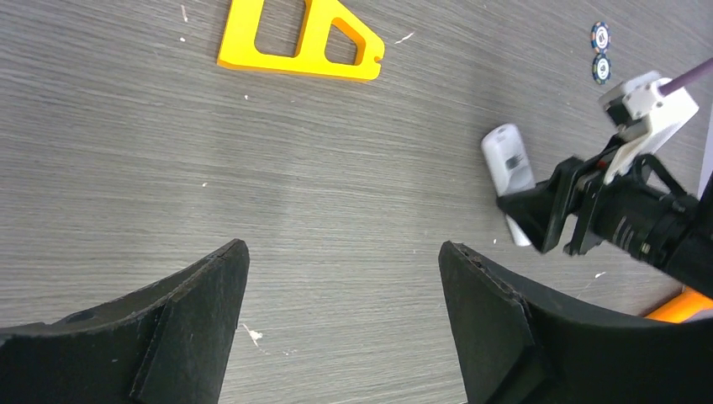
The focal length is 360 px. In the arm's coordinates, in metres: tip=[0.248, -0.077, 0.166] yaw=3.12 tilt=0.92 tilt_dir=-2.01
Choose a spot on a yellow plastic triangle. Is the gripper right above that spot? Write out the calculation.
Yellow plastic triangle: pixel (245, 52)
Going straight down, the gripper lands at: (258, 215)
Offset right in the picture: about -0.012 m
Offset up in the picture: about 0.119 m
Picture right, in the arm's axes = (cos(yaw), sin(yaw)) = (cos(3.12), sin(3.12)) = (-1.000, 0.022)
Picture up, in the arm's axes = (-sin(yaw), cos(yaw)) = (-0.022, -1.000)
Move = offset right * picture right + offset up * picture up = -0.012 * (-1.000, 0.022) + 0.119 * (-0.022, -1.000) = (0.009, -0.119) m
Goal = tip + move = (0.248, -0.077) + (0.009, -0.119) = (0.257, -0.196) m
Distance to move = sqrt(0.009^2 + (-0.119)^2) = 0.119 m
Lined up (within 0.02 m)? 0.119 >= 0.02, so no
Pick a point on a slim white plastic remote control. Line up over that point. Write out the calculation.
Slim white plastic remote control: pixel (504, 147)
Going straight down, the gripper lands at: (258, 215)
Offset right in the picture: about 0.258 m
Offset up in the picture: about 0.063 m
Picture right, in the arm's axes = (cos(yaw), sin(yaw)) = (cos(3.12), sin(3.12)) = (-1.000, 0.022)
Picture up, in the arm's axes = (-sin(yaw), cos(yaw)) = (-0.022, -1.000)
Move = offset right * picture right + offset up * picture up = 0.258 * (-1.000, 0.022) + 0.063 * (-0.022, -1.000) = (-0.259, -0.057) m
Goal = tip + move = (0.248, -0.077) + (-0.259, -0.057) = (-0.011, -0.134) m
Distance to move = sqrt((-0.259)^2 + (-0.057)^2) = 0.265 m
Lined up before moving (within 0.02 m)? 0.265 >= 0.02, so no
